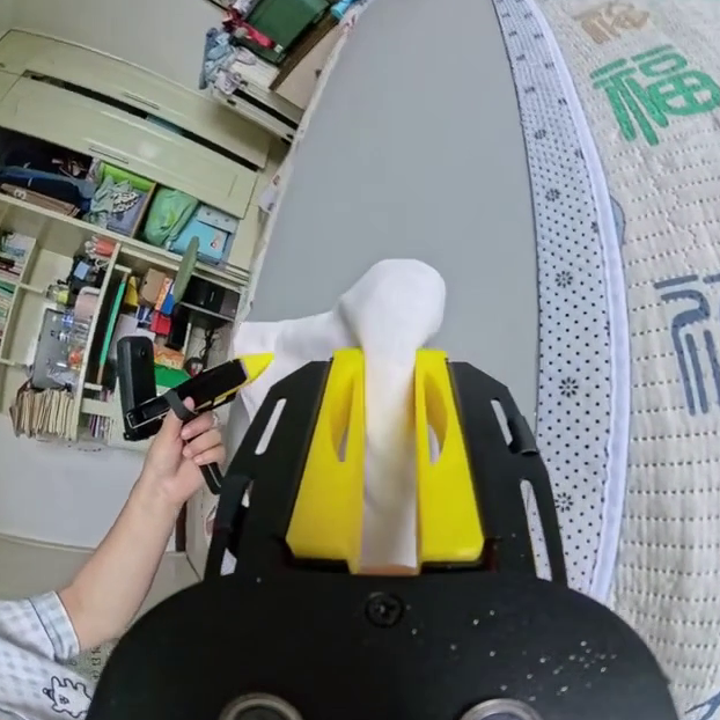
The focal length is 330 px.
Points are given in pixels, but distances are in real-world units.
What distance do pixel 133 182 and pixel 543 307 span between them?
95.34 inches

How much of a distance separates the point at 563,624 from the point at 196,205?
2.481 meters

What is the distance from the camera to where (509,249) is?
0.190 metres

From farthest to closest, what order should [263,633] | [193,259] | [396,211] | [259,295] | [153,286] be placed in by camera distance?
[153,286], [193,259], [259,295], [396,211], [263,633]

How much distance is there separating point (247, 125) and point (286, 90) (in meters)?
1.030

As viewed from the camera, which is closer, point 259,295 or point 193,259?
point 259,295

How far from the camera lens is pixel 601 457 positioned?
0.130m

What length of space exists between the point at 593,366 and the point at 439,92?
0.334 metres

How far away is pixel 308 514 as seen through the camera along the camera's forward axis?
0.216 feet

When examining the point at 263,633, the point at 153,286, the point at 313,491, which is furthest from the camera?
the point at 153,286

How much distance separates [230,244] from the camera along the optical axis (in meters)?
2.136

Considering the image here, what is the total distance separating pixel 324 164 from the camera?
0.436m

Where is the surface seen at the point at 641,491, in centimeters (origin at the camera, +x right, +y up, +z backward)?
(13.3, -6.4, -11.2)

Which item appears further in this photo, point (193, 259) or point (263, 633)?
point (193, 259)

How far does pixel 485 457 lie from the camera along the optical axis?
0.242 feet

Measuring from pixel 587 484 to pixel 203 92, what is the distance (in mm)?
2854

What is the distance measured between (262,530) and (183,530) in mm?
2989

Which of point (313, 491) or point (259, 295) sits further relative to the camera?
point (259, 295)

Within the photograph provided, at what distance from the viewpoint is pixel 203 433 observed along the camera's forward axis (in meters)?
0.307

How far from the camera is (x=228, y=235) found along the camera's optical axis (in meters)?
2.199

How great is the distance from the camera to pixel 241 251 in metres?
2.139

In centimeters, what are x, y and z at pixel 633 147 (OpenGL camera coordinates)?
(17.3, 13.9, -13.6)

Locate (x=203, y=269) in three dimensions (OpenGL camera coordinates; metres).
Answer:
(-1.006, 0.571, -1.918)
